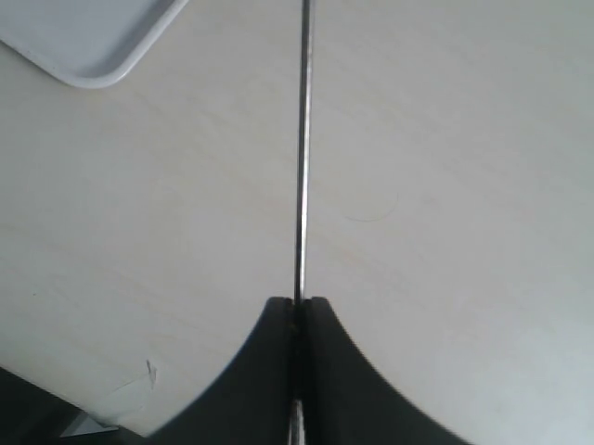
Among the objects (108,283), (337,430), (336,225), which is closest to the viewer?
(337,430)

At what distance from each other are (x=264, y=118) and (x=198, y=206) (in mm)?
80

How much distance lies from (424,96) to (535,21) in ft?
0.416

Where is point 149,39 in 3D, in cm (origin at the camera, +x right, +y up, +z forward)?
(-9.9, 11.2, 31.3)

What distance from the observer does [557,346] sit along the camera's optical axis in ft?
1.175

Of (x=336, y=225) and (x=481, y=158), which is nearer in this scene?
(x=336, y=225)

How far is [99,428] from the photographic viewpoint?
0.289 m

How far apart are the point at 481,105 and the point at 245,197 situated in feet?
0.670

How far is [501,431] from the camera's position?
0.341m

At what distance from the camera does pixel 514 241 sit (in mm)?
361

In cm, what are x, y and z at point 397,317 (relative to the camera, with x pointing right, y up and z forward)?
(7.4, -8.3, 33.4)

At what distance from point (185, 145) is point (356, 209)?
0.431ft

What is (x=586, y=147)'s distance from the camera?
1.262 feet

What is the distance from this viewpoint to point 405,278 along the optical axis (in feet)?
1.112

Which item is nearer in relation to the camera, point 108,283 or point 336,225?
point 108,283

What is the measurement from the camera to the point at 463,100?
0.366 meters

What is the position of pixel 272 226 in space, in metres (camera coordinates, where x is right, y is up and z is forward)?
(-0.016, -0.016, 0.323)

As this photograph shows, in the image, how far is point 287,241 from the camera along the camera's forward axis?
1.064 ft

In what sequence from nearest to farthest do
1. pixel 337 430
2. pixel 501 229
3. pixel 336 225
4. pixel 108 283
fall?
pixel 337 430
pixel 108 283
pixel 336 225
pixel 501 229

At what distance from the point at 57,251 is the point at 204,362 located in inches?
4.67

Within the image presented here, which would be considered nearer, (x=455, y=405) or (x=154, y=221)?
(x=154, y=221)

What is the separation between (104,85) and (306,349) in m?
0.269

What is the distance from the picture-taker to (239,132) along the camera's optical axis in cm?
32.7
